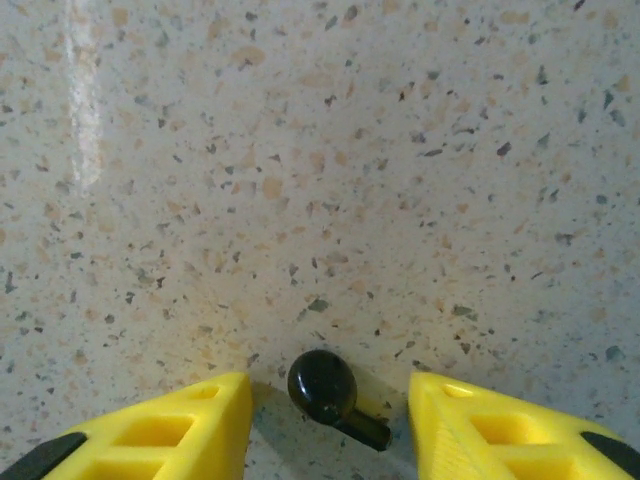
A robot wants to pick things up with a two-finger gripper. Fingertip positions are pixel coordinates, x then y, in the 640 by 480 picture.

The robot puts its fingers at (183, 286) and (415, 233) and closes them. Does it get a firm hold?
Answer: No

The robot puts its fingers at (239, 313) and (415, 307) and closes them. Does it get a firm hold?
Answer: No

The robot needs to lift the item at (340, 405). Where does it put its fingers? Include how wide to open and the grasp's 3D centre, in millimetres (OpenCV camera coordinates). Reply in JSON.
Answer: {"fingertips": [[243, 372], [408, 376]], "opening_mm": 37, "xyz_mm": [1, 30, 88]}

